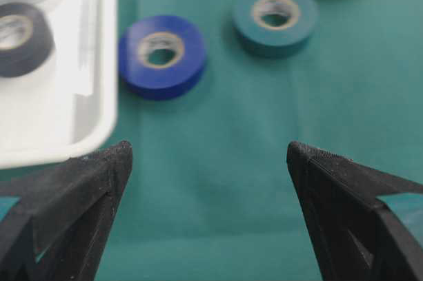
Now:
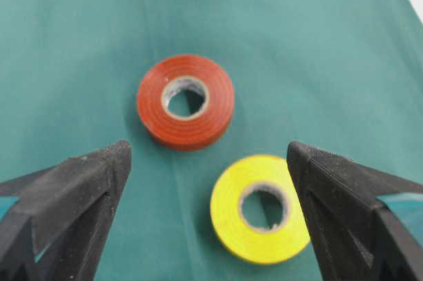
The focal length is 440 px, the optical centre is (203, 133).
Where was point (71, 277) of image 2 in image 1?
on the gripper
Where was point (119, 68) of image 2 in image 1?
out of view
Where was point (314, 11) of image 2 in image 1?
out of view
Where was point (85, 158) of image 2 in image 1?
on the gripper
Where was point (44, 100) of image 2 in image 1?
out of view
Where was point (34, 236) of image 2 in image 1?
on the gripper
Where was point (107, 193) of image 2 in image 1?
on the gripper
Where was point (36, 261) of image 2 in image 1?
on the gripper
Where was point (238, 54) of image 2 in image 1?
out of view
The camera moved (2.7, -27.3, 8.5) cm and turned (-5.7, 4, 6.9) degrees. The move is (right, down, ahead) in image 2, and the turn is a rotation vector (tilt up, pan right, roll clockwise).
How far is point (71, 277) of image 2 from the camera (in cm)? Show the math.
Match in image 1: it moves with the camera, so can't triangulate
Depth: about 12.2 cm
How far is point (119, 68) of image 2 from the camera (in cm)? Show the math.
Match in image 1: out of view, so can't triangulate
Depth: about 36.9 cm
